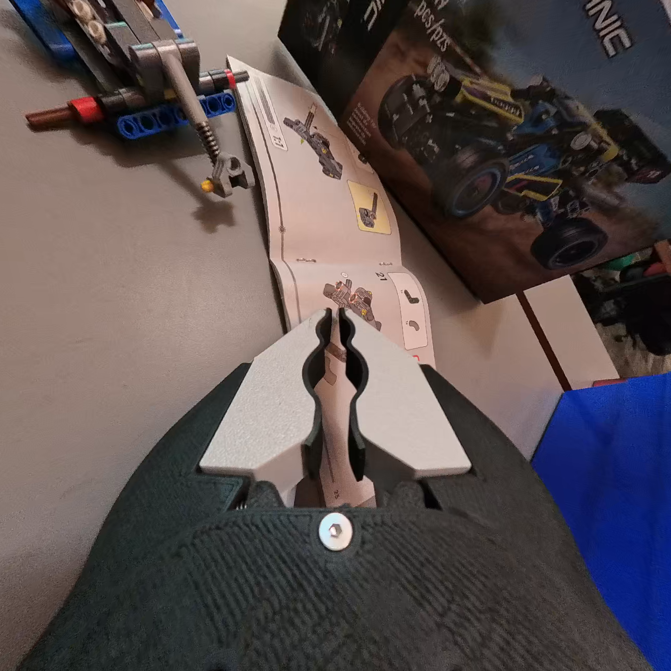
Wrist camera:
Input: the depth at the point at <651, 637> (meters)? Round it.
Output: Seen from the camera, the point at <651, 637> lies at a depth of 0.11 meters.
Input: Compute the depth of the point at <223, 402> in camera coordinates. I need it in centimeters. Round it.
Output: Measured from the camera, the point at <223, 402> is 8 centimeters away.
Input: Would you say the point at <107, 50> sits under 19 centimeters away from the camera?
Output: Yes.
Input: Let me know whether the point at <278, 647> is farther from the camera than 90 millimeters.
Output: No.
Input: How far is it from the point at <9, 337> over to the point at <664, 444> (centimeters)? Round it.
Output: Measured point to point, the point at <9, 337> and the point at <664, 444> are 34 centimeters apart.
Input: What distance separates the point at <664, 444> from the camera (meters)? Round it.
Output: The point at <664, 444> is at a depth of 0.18 meters.
